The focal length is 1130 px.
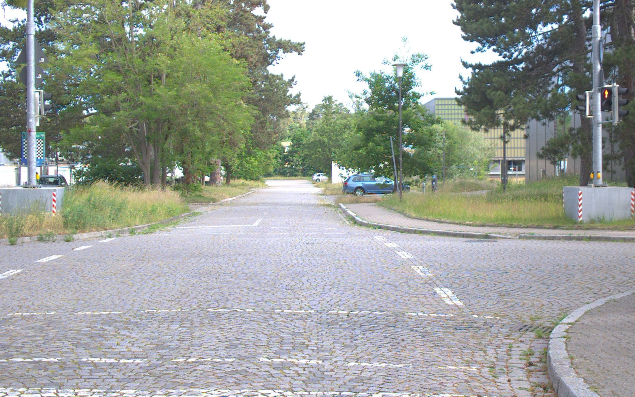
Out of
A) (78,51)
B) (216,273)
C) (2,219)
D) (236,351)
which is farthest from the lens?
(78,51)

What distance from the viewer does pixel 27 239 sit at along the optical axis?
24.4 meters

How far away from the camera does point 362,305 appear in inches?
502

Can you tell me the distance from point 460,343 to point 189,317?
2.92 metres

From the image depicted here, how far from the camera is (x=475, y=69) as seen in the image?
149 ft

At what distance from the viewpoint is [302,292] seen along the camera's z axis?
551 inches

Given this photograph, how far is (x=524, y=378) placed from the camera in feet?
29.1

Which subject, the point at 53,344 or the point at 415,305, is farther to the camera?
the point at 415,305

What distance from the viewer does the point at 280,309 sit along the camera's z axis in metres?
12.3

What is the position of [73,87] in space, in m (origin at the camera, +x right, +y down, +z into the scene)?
(-13.51, -5.94, 63.35)

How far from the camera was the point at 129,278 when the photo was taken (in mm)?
16034

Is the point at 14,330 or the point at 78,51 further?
the point at 78,51

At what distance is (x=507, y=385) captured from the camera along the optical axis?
849cm

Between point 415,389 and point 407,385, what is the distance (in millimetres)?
142

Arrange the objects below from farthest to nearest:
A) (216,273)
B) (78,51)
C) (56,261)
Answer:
(78,51)
(56,261)
(216,273)

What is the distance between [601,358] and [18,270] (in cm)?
1091

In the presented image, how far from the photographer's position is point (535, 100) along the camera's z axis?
4134 centimetres

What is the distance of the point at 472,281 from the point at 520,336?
170 inches

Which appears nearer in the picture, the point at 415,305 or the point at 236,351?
the point at 236,351

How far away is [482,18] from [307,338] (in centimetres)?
3570

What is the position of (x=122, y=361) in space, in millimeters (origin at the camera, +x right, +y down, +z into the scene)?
(-1559, 1335, 9138)

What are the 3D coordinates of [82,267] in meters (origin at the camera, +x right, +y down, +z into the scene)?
(-3.67, 1.15, 17.86)

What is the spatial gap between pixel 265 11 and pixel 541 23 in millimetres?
29861
